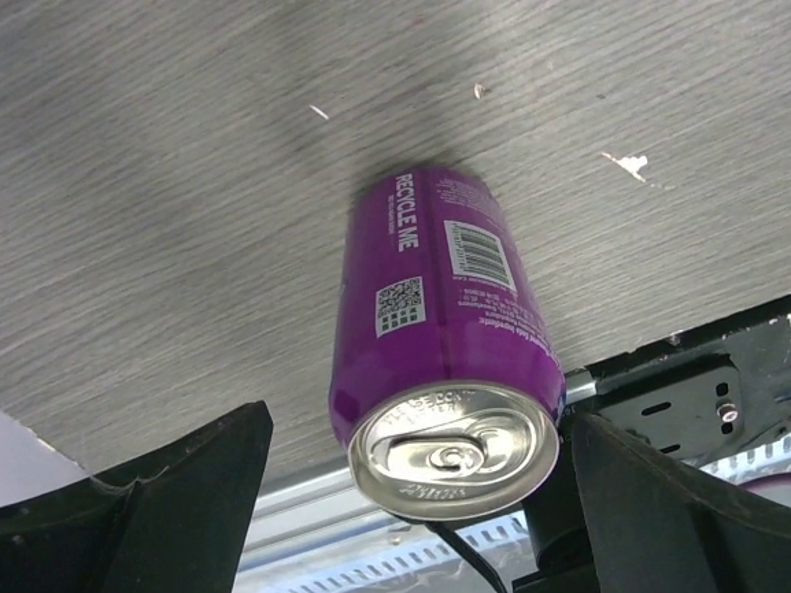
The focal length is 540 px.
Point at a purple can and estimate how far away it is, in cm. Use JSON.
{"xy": [446, 390], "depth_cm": 11.8}
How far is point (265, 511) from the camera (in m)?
0.338
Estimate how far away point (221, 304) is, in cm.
23.7
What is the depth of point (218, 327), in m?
0.245
